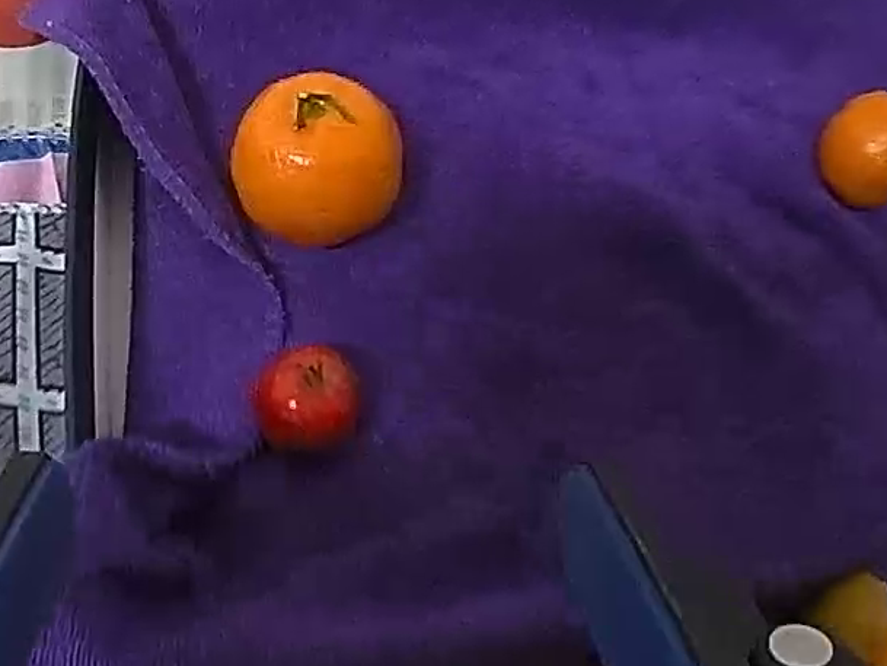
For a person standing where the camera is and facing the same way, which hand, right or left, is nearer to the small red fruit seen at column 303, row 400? left
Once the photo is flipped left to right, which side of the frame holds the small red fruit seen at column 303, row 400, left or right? right
